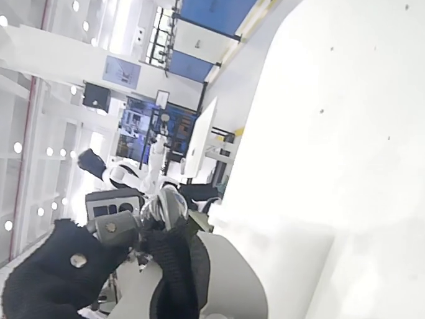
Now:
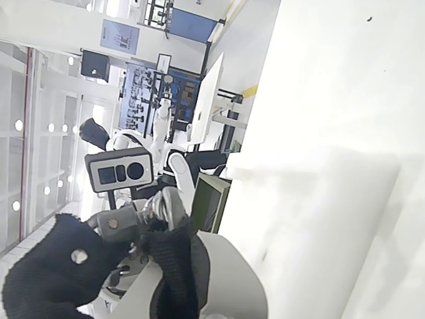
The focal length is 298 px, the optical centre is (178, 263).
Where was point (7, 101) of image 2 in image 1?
[8, 123]
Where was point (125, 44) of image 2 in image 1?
[127, 79]
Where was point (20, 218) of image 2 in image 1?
[11, 238]
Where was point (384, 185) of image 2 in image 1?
[322, 251]
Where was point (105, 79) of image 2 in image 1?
[106, 110]
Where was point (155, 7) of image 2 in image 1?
[157, 45]
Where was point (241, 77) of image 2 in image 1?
[233, 117]
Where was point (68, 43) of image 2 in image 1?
[72, 75]
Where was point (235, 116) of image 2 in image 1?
[226, 154]
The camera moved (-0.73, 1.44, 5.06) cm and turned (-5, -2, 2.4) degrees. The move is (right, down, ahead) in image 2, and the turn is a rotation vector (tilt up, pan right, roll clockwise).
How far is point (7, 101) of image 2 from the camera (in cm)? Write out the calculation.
In image 1: (8, 123)
Lens distortion: too large to triangulate
Estimated depth ~ 520.2 cm
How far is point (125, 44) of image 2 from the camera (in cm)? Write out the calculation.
In image 1: (127, 79)
Lens distortion: too large to triangulate
Estimated depth ~ 442.9 cm
